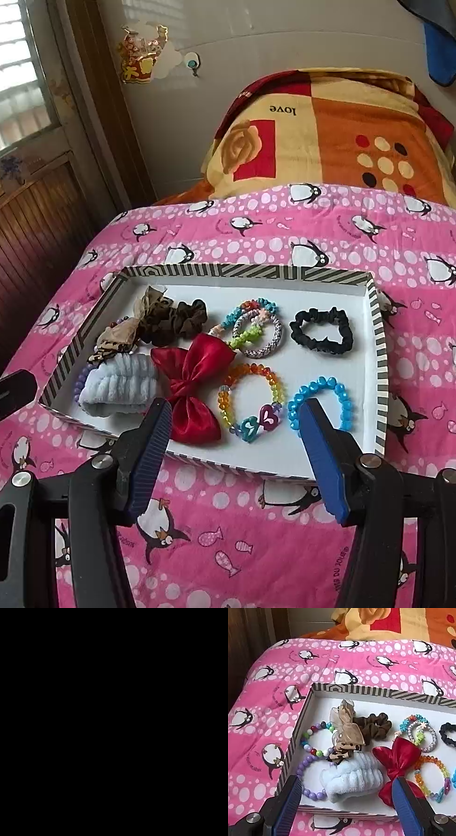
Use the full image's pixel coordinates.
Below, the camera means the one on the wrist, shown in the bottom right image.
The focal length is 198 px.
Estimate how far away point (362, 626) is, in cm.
51.1
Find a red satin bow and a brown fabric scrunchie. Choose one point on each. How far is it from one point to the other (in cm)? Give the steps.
Red satin bow: pixel (398, 761), depth: about 27.3 cm
Brown fabric scrunchie: pixel (374, 726), depth: about 30.9 cm
Offset across the image: about 5.9 cm
Depth offset = 30.9 - 27.3 = 3.6 cm
Distance = sqrt(offset across the image^2 + depth offset^2) = sqrt(5.9^2 + 3.6^2) = 6.9 cm
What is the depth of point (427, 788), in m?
0.266
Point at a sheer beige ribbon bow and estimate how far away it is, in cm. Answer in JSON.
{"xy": [347, 724], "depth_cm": 27.8}
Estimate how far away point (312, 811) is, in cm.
23.2
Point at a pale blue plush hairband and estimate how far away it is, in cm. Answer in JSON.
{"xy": [353, 779], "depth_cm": 22.0}
